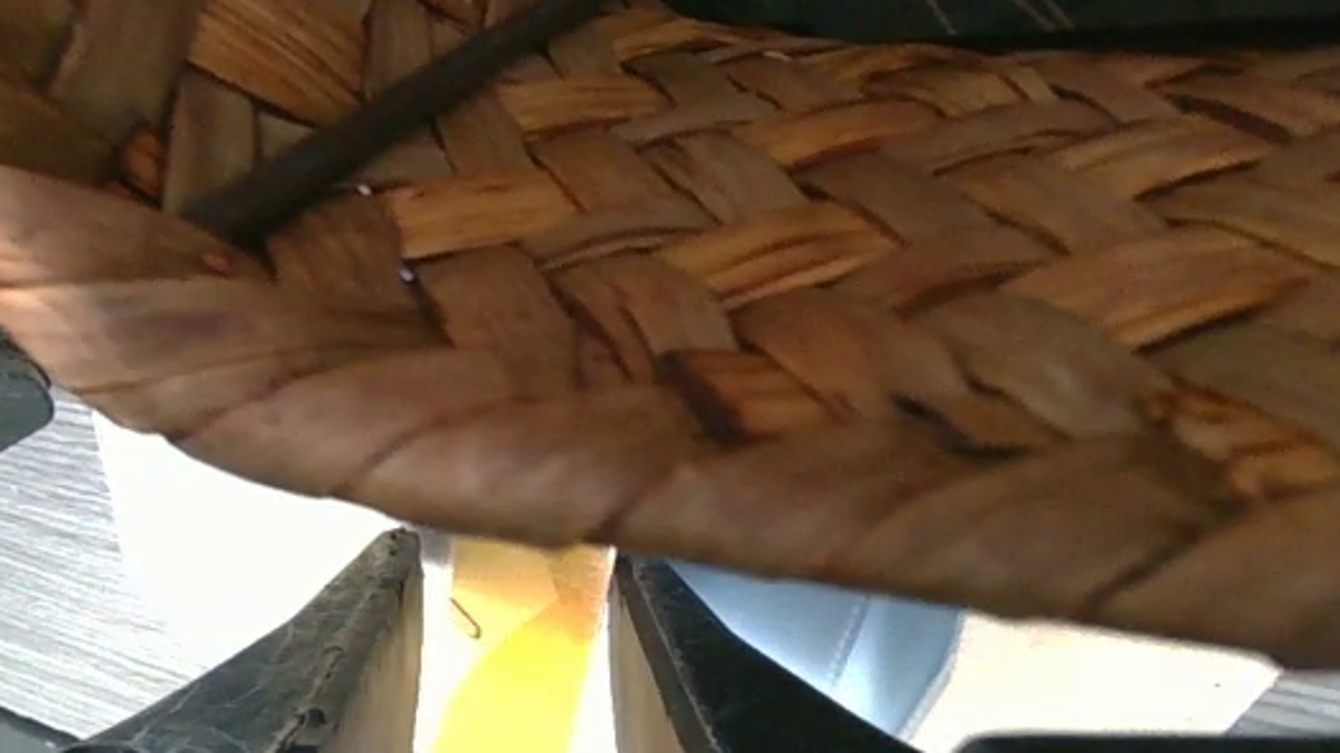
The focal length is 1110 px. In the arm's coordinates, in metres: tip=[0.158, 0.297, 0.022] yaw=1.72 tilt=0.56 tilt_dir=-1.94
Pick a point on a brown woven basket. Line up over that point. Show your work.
Brown woven basket: pixel (1088, 338)
Going straight down, the gripper lands at: (525, 554)
Error right in the picture ~ 0.057 m
Error up in the picture ~ 0.078 m
Picture right, in the arm's axes = (cos(yaw), sin(yaw)) = (cos(1.72), sin(1.72)) = (-0.149, 0.989)
Picture up, in the arm's axes = (-sin(yaw), cos(yaw)) = (-0.989, -0.149)
Move = error right * picture right + error up * picture up = 0.057 * (-0.149, 0.989) + 0.078 * (-0.989, -0.149) = (-0.086, 0.045) m
Target = tip + move = (0.158, 0.297) + (-0.086, 0.045) = (0.072, 0.342) m
Length of the move = sqrt((-0.086)**2 + 0.045**2) = 0.097 m
Already lined up (within 0.02 m)? 0.097 >= 0.02, so no
